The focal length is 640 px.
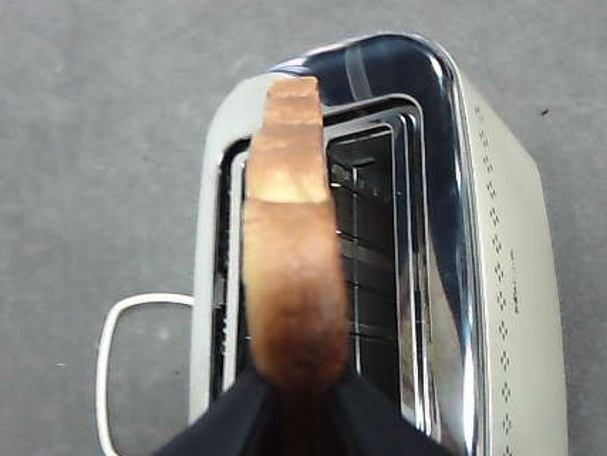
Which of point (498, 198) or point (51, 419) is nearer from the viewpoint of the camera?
point (498, 198)

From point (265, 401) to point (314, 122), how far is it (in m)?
0.067

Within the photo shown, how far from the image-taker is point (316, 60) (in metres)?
0.338

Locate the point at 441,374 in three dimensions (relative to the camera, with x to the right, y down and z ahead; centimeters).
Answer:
(5.6, 6.0, 26.2)

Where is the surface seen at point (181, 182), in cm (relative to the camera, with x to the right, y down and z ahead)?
(-12.0, -4.5, 63.2)

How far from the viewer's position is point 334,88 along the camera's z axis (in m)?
0.327

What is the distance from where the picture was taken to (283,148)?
0.127 m

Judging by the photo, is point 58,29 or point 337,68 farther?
point 58,29

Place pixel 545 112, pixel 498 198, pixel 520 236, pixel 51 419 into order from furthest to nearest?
pixel 51 419, pixel 545 112, pixel 520 236, pixel 498 198

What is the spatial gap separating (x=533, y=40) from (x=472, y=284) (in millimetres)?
272

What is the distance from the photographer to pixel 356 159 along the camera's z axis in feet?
1.089

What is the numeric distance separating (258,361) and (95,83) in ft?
2.299

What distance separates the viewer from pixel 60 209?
722 mm

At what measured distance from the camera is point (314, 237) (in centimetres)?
10.7

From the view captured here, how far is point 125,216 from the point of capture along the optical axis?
663 mm

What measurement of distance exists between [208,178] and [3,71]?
62.7cm

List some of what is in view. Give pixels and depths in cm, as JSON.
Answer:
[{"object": "slice", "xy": [292, 247], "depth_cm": 10.6}]

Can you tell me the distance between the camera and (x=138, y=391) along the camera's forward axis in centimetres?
59.6
